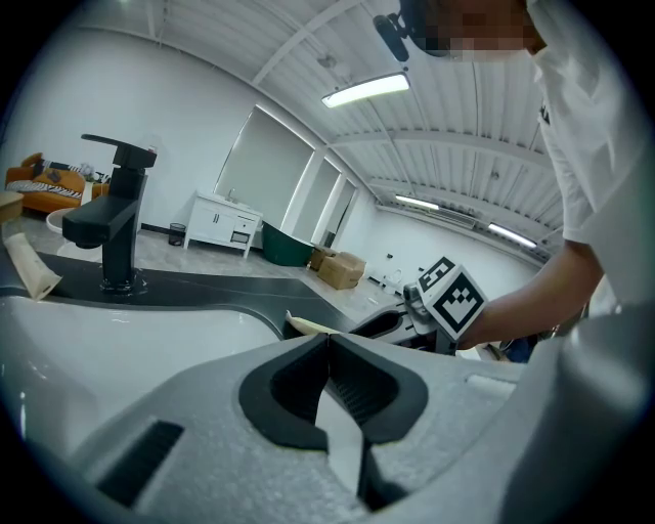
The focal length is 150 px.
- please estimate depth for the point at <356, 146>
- It's 2.97 metres away.
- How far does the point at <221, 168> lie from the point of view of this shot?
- It's about 2.07 metres away.
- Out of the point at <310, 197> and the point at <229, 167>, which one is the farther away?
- My answer is the point at <310, 197>.
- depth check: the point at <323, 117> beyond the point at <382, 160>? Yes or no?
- No.
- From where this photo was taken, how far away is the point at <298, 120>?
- Around 2.49 metres.
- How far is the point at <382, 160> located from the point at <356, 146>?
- 0.65 metres
